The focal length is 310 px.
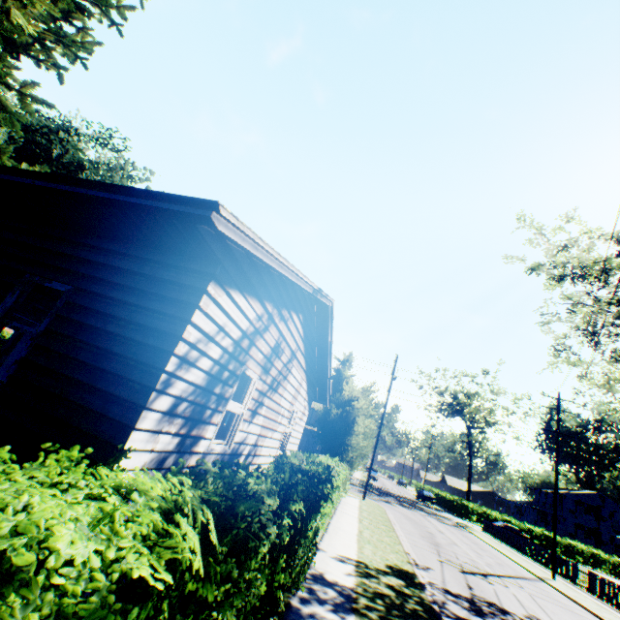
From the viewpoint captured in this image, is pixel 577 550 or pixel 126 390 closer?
pixel 126 390

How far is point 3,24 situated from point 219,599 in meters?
10.7

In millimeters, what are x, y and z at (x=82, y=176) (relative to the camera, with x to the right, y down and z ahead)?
(-19225, -11273, 26234)

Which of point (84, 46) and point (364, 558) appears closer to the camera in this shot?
point (84, 46)

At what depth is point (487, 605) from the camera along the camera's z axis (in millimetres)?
9711

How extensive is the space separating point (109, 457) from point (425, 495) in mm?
57128

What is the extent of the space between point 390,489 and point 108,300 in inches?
2239

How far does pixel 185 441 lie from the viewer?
466cm

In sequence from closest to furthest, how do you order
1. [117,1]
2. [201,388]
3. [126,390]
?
[126,390] → [201,388] → [117,1]

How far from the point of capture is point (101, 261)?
4797mm

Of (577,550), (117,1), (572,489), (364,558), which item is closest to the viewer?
(117,1)

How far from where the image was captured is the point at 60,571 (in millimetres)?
1158

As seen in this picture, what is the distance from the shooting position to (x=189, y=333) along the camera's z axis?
413 centimetres

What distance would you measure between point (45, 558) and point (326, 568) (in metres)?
8.31

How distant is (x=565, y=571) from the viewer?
842 inches

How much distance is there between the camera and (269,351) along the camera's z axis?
7105mm

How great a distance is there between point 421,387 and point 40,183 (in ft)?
196

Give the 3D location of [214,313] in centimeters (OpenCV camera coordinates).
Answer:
(-141, 5, 458)

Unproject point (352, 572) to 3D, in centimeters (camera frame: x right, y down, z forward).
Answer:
(109, 681, 805)

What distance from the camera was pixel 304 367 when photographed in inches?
419

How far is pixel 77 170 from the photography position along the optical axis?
26.5 m

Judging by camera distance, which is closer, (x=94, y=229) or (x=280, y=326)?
(x=94, y=229)

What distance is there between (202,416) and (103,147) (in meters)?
32.7
